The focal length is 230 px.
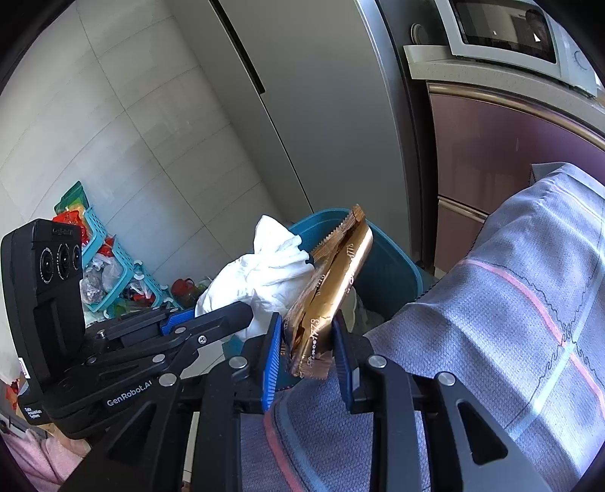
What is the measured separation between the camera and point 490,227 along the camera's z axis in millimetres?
144

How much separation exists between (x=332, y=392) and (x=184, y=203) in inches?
48.83

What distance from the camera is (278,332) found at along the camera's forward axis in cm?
10.5

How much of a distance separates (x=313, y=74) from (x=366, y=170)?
30.3 cm

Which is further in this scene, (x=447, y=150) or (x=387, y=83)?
(x=447, y=150)

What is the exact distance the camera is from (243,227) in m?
1.365

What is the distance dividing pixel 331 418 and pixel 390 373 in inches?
1.88

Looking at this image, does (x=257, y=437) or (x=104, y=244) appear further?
(x=104, y=244)

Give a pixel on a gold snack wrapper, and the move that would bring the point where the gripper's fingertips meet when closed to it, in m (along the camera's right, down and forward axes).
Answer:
(329, 291), offset (0.011, -0.022, -0.017)

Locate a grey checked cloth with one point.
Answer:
[511,303]

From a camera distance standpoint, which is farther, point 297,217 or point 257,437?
point 297,217

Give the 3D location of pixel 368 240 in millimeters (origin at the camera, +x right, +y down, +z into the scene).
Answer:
(36, -12, 127)

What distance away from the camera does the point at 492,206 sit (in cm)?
42.3

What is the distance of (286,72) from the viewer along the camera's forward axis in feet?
1.626

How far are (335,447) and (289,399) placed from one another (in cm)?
4.1

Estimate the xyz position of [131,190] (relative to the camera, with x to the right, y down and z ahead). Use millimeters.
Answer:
(-858, -358, 880)

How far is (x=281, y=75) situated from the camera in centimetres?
51.3

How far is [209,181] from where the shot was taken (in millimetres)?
1116

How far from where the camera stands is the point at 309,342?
4.02 inches
